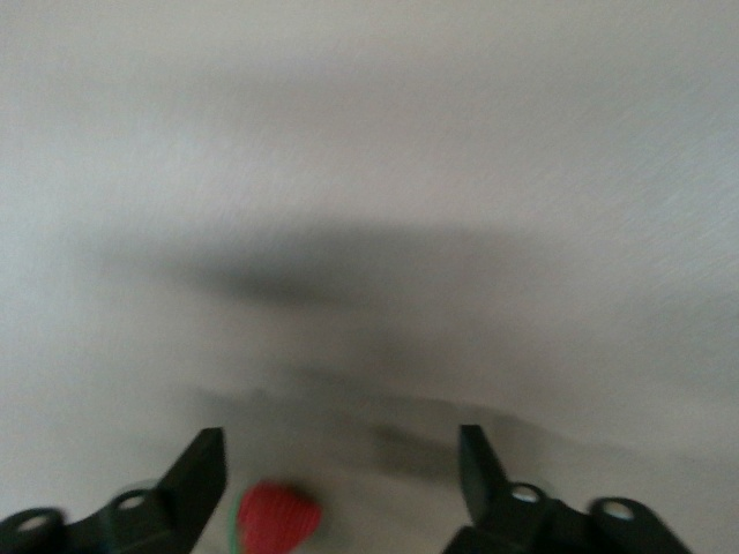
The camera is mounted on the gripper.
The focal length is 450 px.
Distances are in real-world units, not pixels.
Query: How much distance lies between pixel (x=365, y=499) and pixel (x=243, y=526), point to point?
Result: 5.2 cm.
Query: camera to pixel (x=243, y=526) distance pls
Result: 18.4 cm.
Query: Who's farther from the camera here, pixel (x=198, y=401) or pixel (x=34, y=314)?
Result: Pixel (x=34, y=314).
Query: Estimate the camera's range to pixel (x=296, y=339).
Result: 19.0 cm.
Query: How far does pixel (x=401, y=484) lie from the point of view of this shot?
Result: 17.8 cm.
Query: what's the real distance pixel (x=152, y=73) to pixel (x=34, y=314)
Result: 15.0 cm.
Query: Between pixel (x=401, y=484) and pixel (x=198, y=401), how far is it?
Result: 10.3 cm.
